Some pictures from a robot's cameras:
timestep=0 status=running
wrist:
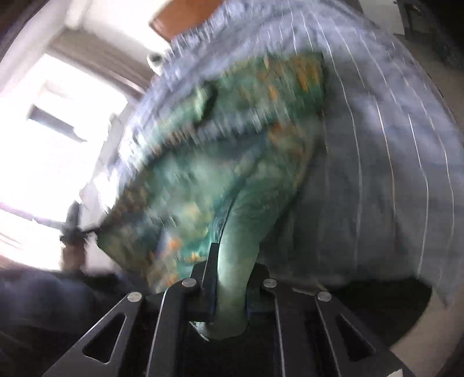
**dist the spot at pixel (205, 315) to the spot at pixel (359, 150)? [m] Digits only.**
0.139

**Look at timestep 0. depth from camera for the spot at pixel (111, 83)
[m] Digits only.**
1.717

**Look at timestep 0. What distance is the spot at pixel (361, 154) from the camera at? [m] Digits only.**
0.098

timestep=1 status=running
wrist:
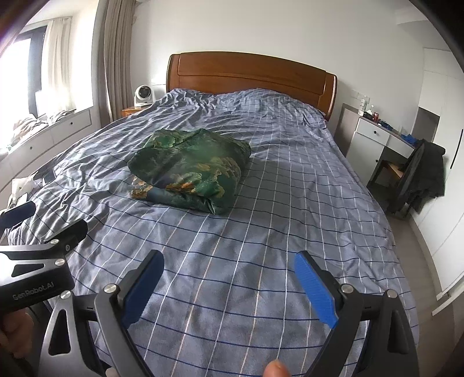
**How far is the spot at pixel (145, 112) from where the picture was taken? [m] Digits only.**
1.197

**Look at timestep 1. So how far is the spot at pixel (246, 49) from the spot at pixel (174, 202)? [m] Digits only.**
1.946

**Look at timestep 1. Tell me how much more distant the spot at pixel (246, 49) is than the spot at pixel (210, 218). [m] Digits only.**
1.011

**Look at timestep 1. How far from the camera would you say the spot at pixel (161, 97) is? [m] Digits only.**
1.945

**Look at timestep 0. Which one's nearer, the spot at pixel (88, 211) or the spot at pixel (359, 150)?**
spot at pixel (359, 150)

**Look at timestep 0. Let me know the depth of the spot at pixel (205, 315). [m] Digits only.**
0.069

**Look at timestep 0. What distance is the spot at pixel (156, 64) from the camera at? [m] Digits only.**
1.725

